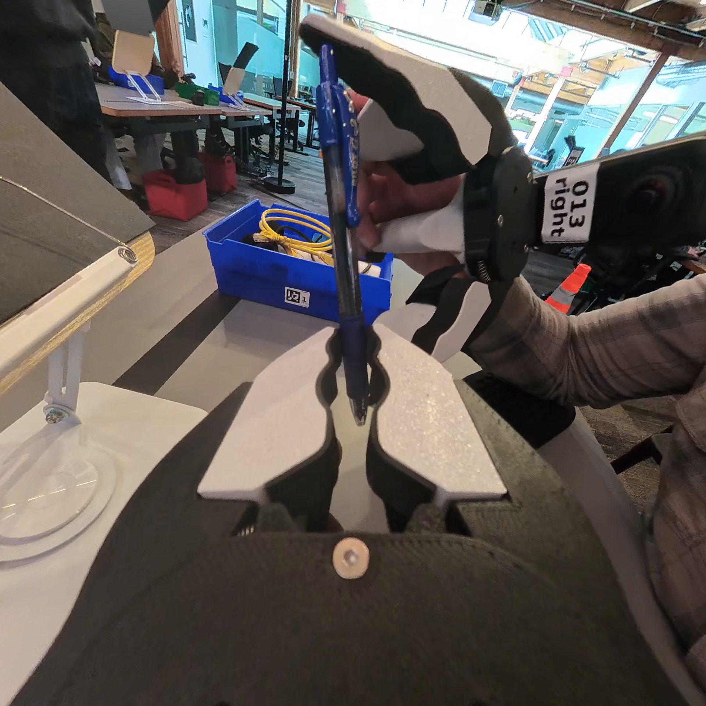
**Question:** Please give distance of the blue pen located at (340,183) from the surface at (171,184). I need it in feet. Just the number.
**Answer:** 9.1

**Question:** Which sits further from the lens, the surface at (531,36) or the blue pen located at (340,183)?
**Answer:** surface at (531,36)

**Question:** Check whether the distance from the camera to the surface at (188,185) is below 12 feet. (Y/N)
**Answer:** Y

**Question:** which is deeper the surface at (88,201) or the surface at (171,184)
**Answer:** surface at (171,184)

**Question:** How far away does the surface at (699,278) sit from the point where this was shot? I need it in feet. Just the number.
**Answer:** 1.0

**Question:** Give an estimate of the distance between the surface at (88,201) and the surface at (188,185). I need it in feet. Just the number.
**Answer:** 8.5

